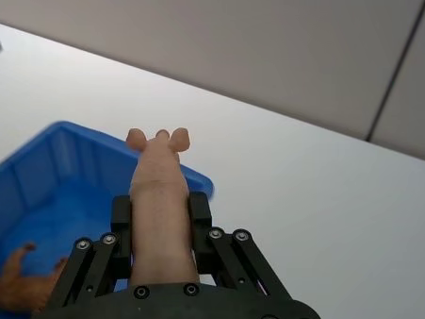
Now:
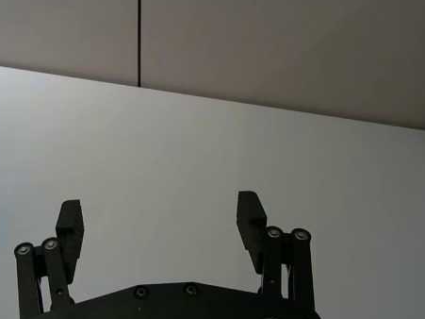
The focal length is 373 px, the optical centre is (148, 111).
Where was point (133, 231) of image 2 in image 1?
out of view
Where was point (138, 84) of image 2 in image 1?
[368, 138]
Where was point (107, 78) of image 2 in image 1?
[328, 125]
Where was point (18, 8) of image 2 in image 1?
[243, 32]
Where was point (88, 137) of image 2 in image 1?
[317, 199]
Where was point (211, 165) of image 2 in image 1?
out of view
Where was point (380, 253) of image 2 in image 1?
out of view
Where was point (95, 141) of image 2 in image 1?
[328, 207]
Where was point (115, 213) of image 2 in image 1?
out of view
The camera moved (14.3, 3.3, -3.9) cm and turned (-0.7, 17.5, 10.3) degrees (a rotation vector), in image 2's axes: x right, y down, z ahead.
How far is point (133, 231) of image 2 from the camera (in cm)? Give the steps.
Same point in image 1: out of view, so can't triangulate
Depth ~ 35.9 cm
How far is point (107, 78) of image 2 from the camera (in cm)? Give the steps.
Same point in image 1: (328, 125)
Lens distortion: small
Without the rotation = (328, 125) rotated by (0.7, -17.5, -10.3) degrees = (202, 100)
Parallax in x = 202 - 107 = 95 px
Pixels from centre = 202 - 148 = 54 px
Depth = (focal length * move right - pixels from centre * move ahead) / parallax = (373 * 14.3 - 54 * (-3.9)) / 95 = (5333.9 - (-210.6)) / 95 = 5544.5 / 95 = 58.4 cm
